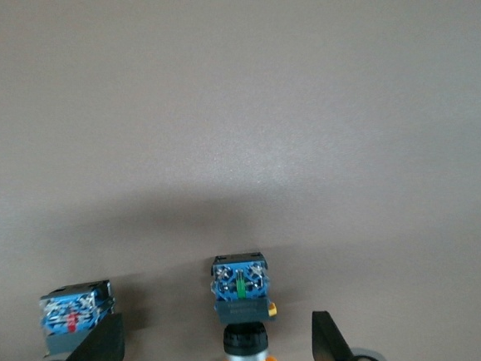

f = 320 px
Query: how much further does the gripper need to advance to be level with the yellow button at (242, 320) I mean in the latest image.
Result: 1.3 inches
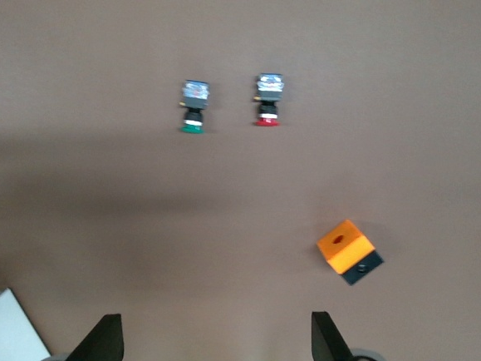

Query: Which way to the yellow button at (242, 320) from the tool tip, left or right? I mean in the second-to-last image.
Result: right
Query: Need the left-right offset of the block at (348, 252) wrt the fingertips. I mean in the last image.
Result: right: 7.6 inches
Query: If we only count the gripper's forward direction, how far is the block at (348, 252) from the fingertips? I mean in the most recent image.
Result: 13.8 inches
